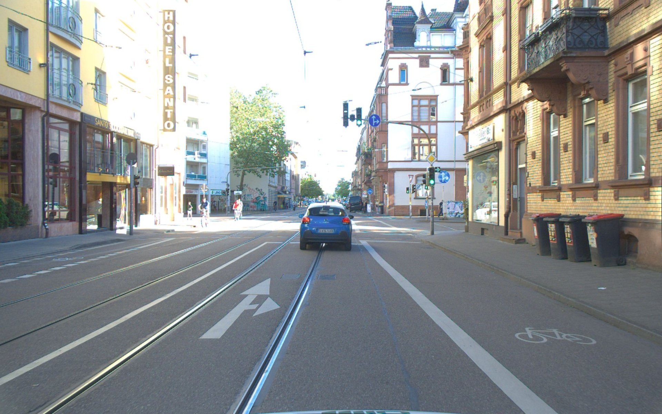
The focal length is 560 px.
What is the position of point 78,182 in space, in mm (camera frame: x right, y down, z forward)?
(-11740, -907, 25327)

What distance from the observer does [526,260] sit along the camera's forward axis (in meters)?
13.6

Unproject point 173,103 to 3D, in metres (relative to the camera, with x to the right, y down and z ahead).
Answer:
(-10.58, -6.16, 36.06)

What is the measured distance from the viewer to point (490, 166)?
24.9m

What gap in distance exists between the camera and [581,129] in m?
14.7

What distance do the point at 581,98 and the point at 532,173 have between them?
378 centimetres

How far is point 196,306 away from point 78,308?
181 centimetres

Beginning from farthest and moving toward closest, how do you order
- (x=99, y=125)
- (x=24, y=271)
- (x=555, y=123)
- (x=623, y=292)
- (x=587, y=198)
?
(x=99, y=125), (x=555, y=123), (x=587, y=198), (x=24, y=271), (x=623, y=292)

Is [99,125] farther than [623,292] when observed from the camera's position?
Yes

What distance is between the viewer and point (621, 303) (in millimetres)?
8128

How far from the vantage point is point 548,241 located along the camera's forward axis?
14.8 meters

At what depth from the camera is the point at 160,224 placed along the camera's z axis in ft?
119

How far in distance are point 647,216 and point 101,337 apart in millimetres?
10403

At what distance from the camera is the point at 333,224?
684 inches

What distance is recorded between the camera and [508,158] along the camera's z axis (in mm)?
20150

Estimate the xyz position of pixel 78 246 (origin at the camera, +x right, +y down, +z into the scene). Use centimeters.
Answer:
(-914, 144, 1973)

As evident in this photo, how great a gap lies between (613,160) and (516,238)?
232 inches

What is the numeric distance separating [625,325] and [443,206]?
49291mm

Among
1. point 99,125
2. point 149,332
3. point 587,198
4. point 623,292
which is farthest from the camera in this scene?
point 99,125

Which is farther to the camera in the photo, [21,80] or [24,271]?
[21,80]

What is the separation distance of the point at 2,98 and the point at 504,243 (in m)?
18.1

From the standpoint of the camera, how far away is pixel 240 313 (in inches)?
300
